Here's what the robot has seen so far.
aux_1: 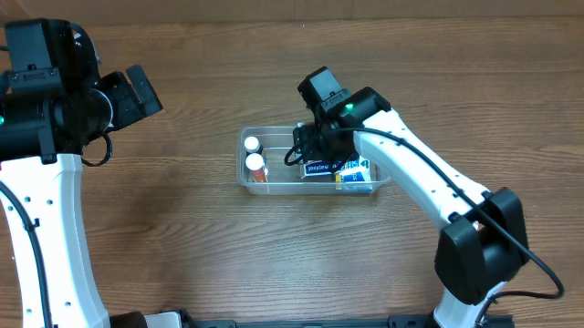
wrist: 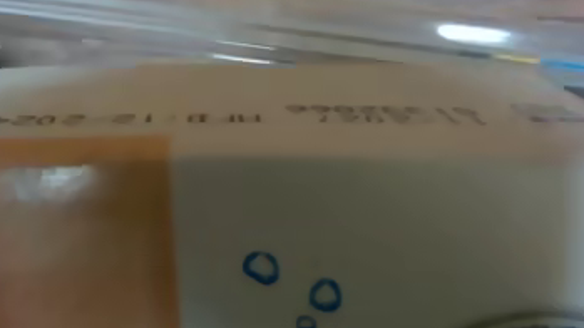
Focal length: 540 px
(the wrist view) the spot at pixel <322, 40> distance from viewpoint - 19.1 centimetres.
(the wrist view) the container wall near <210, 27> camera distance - 19.4 centimetres.
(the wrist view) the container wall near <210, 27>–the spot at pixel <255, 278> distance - 15.8 centimetres.
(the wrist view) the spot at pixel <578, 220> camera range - 4.8 centimetres.
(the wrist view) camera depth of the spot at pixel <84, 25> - 19.7 centimetres.
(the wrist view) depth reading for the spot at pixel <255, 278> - 4.9 centimetres.
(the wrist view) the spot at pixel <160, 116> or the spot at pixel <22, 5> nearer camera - The spot at pixel <160, 116>.
